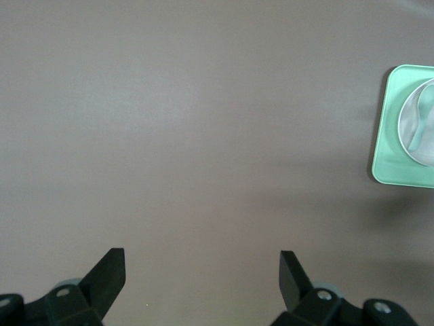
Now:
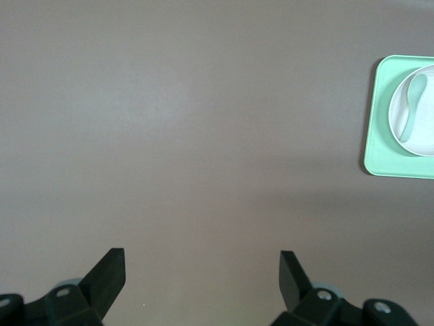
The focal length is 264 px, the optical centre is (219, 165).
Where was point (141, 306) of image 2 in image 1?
[144, 306]
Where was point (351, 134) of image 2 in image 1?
[360, 142]
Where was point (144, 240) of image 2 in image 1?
[150, 241]
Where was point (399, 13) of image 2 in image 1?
[413, 23]
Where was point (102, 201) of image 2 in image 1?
[109, 200]
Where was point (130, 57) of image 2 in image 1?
[142, 57]
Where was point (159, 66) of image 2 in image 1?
[171, 67]
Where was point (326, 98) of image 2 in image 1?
[337, 105]
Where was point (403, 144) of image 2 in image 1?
[411, 154]
